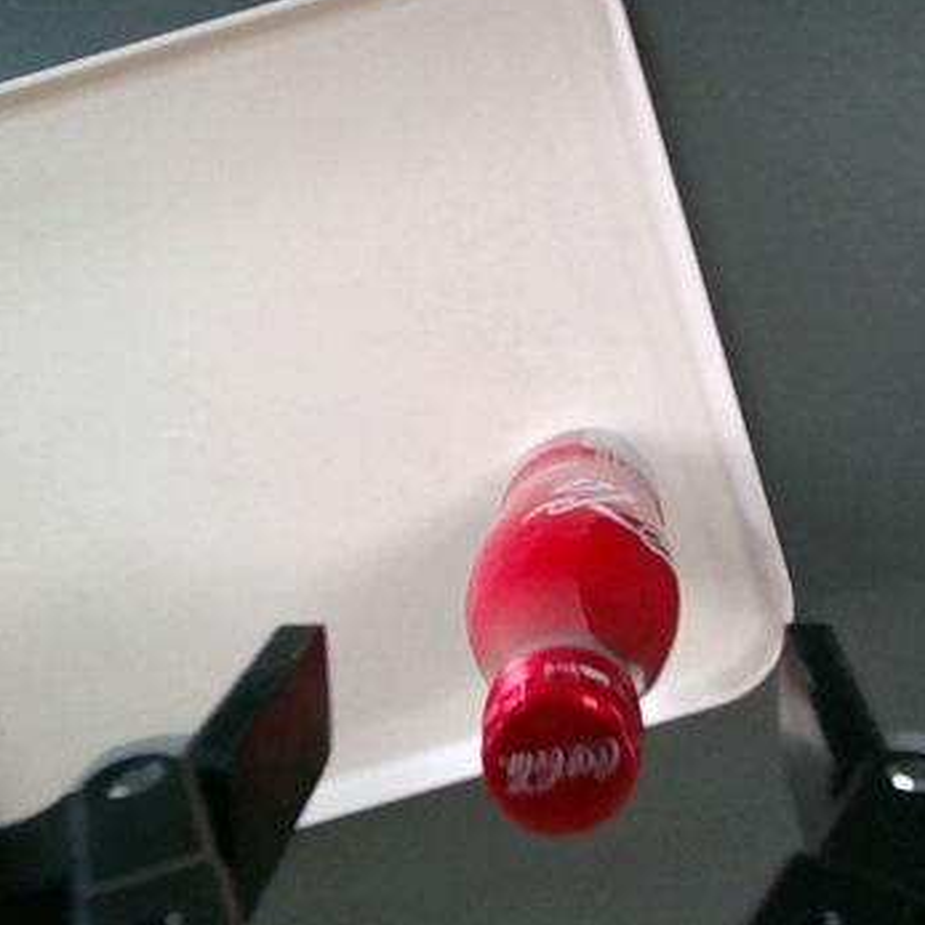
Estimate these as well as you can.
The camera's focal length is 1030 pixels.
does the bottle located at (574, 582) fall within 30 millimetres of gripper tips
Write 1 for yes and 0 for no.
=> 0
